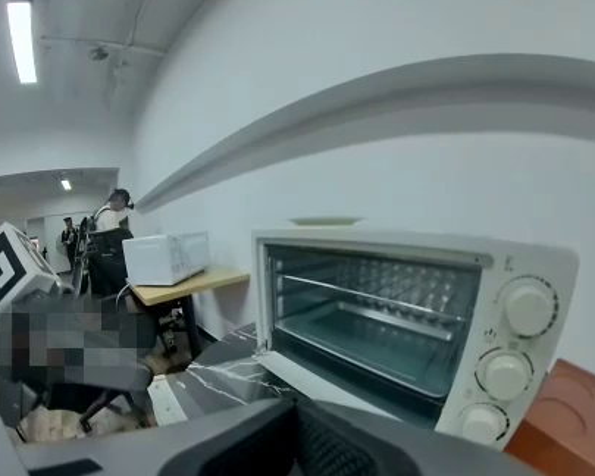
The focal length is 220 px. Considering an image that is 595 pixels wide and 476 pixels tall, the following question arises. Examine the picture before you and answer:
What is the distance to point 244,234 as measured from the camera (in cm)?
131.2

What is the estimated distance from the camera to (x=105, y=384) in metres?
0.114

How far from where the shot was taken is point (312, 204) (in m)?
0.970

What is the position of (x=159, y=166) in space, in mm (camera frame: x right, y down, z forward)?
(-1301, -725, 1954)

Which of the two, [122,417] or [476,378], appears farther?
[122,417]

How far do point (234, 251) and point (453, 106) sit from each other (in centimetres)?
131.2

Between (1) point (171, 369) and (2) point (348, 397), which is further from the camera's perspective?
(1) point (171, 369)

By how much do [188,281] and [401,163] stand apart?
3.748ft

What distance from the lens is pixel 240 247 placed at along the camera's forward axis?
135.4 centimetres

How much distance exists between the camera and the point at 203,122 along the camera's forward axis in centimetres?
132.6

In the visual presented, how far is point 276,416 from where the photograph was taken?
7.4 cm

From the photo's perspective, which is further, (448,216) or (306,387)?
(448,216)

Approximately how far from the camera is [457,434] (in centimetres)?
14.1

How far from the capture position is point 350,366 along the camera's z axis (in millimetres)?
266

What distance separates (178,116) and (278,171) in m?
1.201

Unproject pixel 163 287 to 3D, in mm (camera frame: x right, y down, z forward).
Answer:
(-696, 229, 1029)

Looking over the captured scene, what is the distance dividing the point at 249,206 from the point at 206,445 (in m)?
1.272
